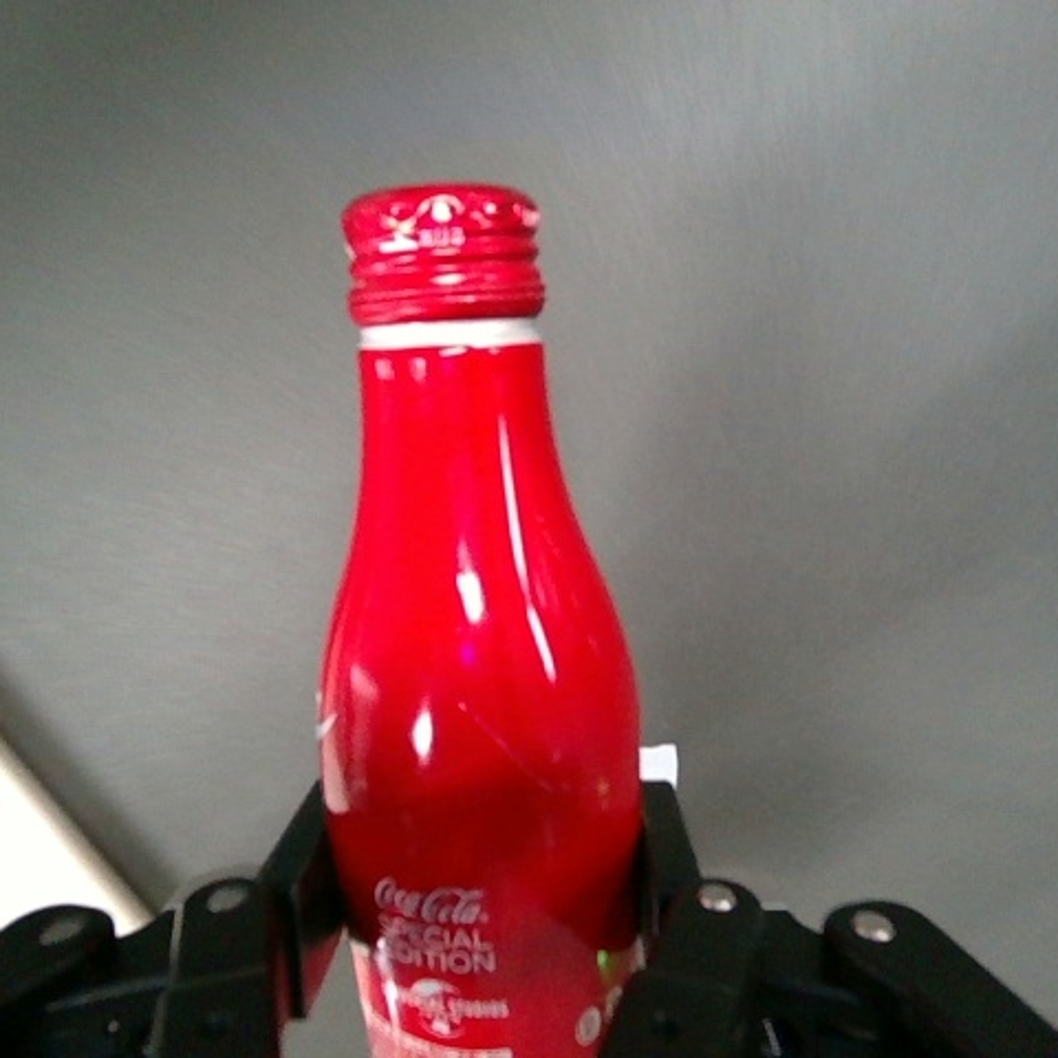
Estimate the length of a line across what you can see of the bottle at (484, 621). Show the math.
Physical span ≈ 3.9 cm
Edge pixels: (331, 621), (618, 621)
Span in pixels = 618 − 331 = 287 px
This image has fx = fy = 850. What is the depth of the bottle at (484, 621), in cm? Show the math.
Distance = focal length × physical span ÷ span in pixels = 850 × 3.9 ÷ 287 = 11.6 cm
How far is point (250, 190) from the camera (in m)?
0.217
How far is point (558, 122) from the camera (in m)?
0.211
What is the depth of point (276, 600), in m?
0.235
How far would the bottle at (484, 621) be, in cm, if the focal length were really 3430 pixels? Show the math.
Distance = focal length × physical span ÷ span in pixels = 3430 × 3.9 ÷ 287 = 46.6 cm
